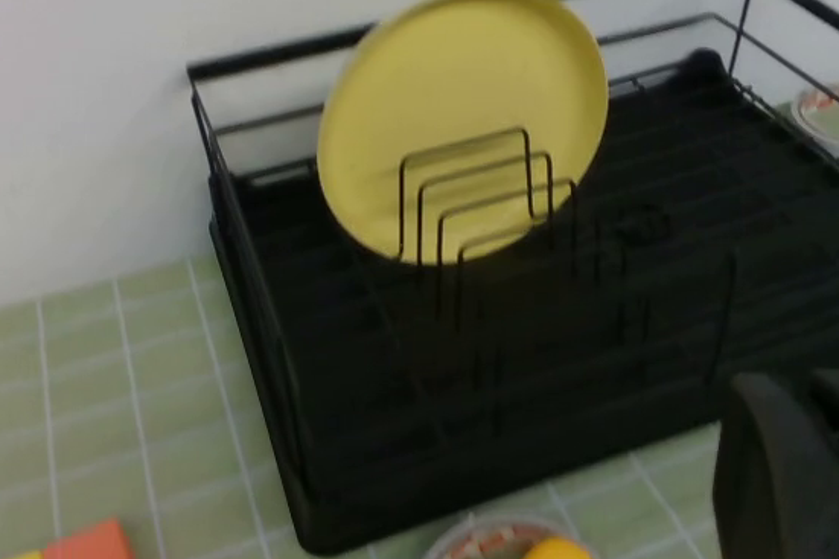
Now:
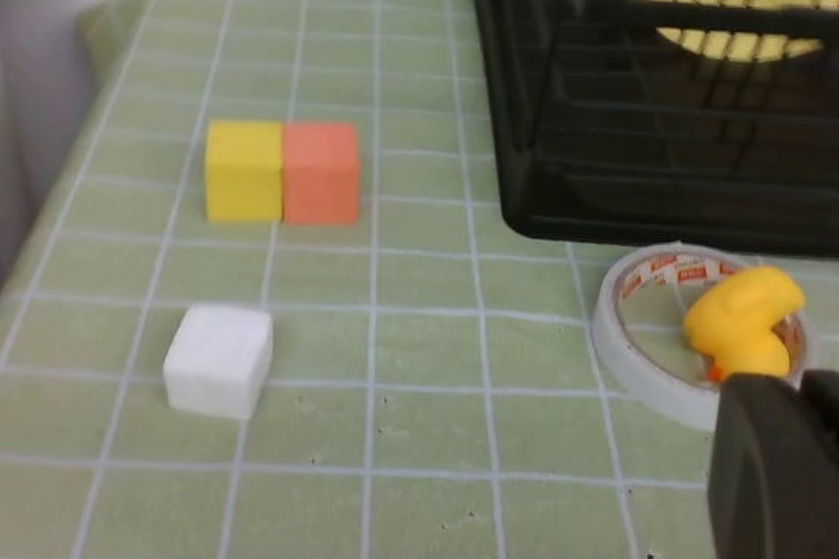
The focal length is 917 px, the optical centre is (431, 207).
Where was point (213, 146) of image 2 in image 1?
out of view
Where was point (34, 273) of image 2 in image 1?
out of view
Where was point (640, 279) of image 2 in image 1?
out of view
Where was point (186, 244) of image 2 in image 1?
out of view
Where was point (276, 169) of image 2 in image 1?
out of view
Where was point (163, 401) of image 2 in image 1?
out of view
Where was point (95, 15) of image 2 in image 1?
out of view
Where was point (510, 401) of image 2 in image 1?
out of view
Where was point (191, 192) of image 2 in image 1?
out of view
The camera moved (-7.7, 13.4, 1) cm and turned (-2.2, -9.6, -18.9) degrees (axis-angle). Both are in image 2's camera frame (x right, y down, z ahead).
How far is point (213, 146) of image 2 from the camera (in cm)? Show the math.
In image 1: out of view, so can't triangulate
Depth by eye ~ 45.6 cm
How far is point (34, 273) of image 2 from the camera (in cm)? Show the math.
In image 1: out of view, so can't triangulate
Depth by eye ~ 42.8 cm
